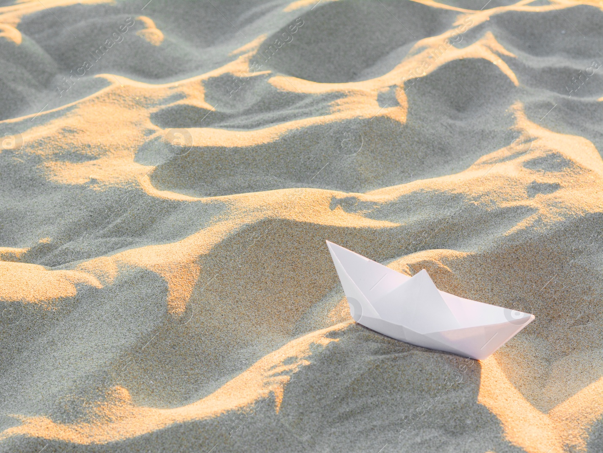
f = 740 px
Q1. How far does the folded paper boat seen at 422,308 lie from the point of view of this shot? [inches]
A1. 26.0 in

